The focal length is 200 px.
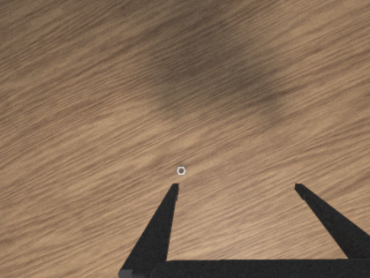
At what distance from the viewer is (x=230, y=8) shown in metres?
0.240

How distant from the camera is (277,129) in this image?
23.2 centimetres

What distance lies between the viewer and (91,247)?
0.857 feet

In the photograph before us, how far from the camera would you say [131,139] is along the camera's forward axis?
0.837ft

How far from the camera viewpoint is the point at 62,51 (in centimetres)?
26.7

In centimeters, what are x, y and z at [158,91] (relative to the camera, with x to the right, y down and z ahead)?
(-3.1, -5.7, 25.1)

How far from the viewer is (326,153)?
22.5 cm

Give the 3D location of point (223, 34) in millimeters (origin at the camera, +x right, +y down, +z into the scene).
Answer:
(48, -124, 241)

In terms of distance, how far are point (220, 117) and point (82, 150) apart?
175mm

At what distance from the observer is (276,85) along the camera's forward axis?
233 mm

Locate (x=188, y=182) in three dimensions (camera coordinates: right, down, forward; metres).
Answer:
(0.006, 0.053, 0.246)

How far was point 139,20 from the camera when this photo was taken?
0.255 meters

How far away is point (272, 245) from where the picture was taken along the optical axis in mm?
232
